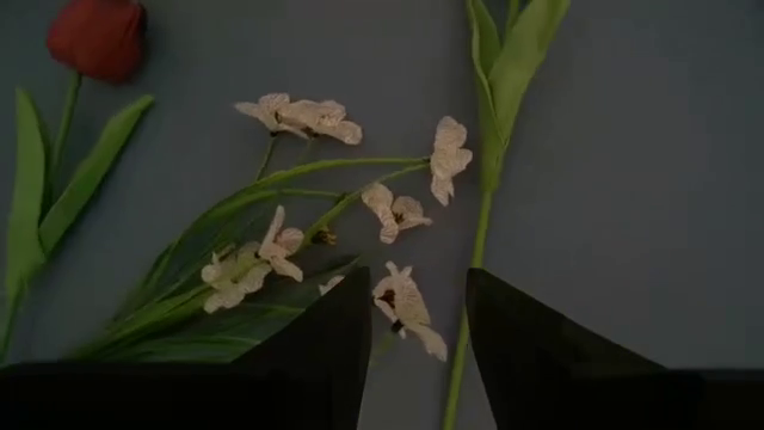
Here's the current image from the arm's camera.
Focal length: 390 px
(1) If you read the photo like a line of English text, does the red tulip @ <97, 36> come before or after the middle?
[A] before
[B] after
Solution: A
(2) Would cropping away the left half of this picture keep the red tulip @ <97, 36> in view?
[A] no
[B] yes
Solution: A
(3) Turn this photo upside down. Is the white spray @ <316, 233> then to the right or left of the gripper?
[A] right
[B] left
Solution: A
